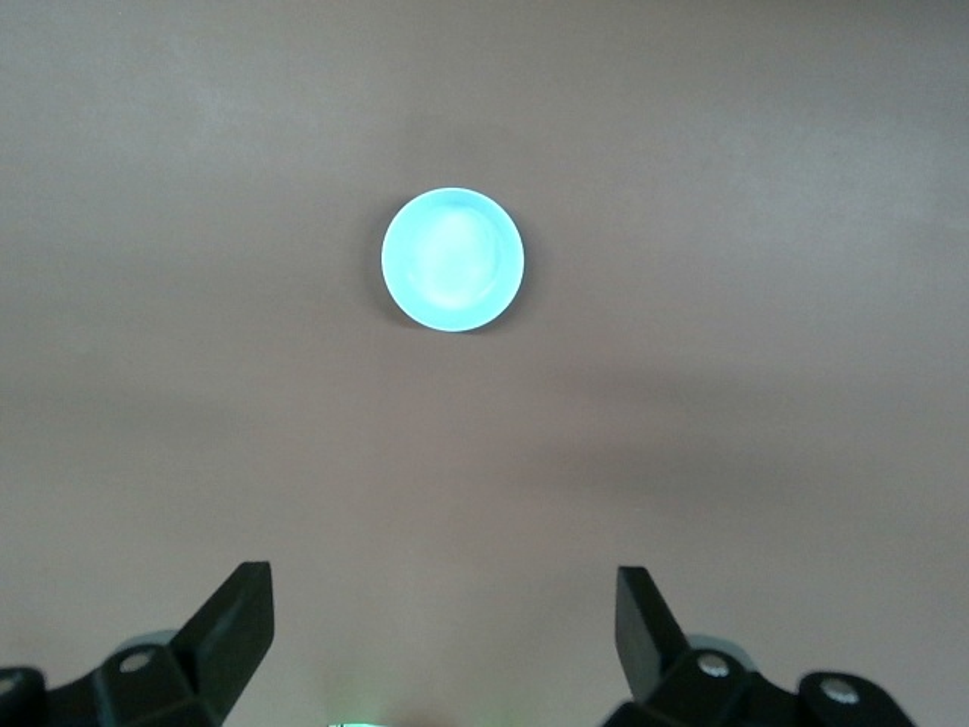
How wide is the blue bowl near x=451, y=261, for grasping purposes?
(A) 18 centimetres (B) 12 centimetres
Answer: (B) 12 centimetres
